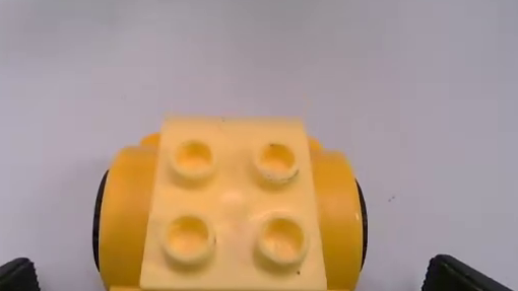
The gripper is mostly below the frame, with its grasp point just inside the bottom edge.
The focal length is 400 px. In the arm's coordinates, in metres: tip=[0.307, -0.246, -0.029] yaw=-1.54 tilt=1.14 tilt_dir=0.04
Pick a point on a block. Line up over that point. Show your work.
Block: pixel (234, 248)
Where the gripper would land: (232, 279)
Error right in the picture ≈ 0.001 m
Error up in the picture ≈ -0.005 m, after correcting for the viewing angle (in raw pixels, the point is above the landing spot)
Picture right, in the arm's axes = (cos(yaw), sin(yaw)) = (cos(-1.54), sin(-1.54)) = (0.031, -1.000)
Picture up, in the arm's axes = (-sin(yaw), cos(yaw)) = (1.000, 0.031)
Move = error right × picture right + error up × picture up = 0.001 × (0.031, -1.000) + (-0.005) × (1.000, 0.031) = (-0.005, -0.001) m
Target = tip + move = (0.307, -0.246) + (-0.005, -0.001) = (0.302, -0.247) m
Length of the move = √((-0.005)² + (-0.001)²) = 0.005 m
Already lined up (within 0.02 m)? 0.005 < 0.02, so yes
